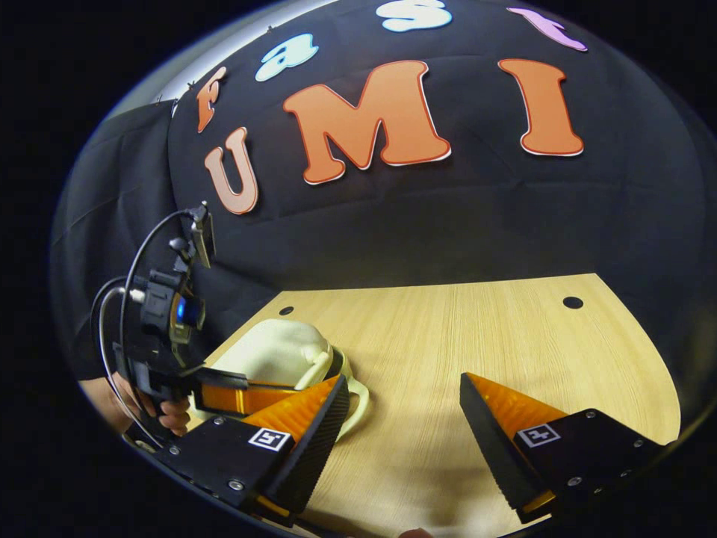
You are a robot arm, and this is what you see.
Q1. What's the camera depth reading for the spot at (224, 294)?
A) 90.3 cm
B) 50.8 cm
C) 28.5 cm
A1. A)

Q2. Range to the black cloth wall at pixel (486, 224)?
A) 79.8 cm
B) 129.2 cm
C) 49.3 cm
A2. C)

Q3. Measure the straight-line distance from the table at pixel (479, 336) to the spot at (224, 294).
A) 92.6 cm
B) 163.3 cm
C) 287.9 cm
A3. A)

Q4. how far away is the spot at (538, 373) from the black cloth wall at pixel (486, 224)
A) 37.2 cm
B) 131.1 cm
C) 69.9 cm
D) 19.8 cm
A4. A)

